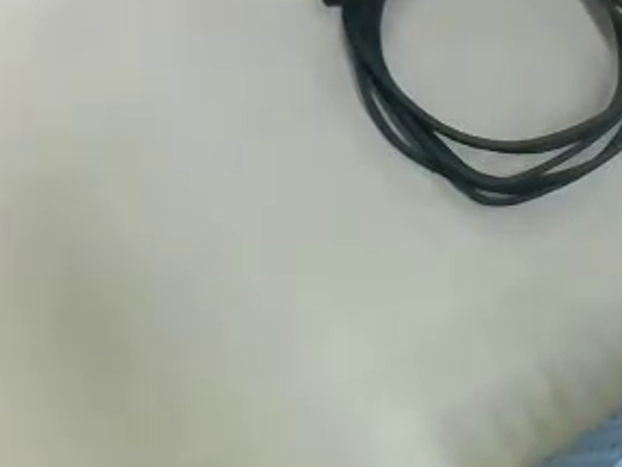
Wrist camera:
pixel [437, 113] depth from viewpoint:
39 centimeters
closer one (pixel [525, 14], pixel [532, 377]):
Pixel [532, 377]
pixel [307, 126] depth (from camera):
38 centimeters
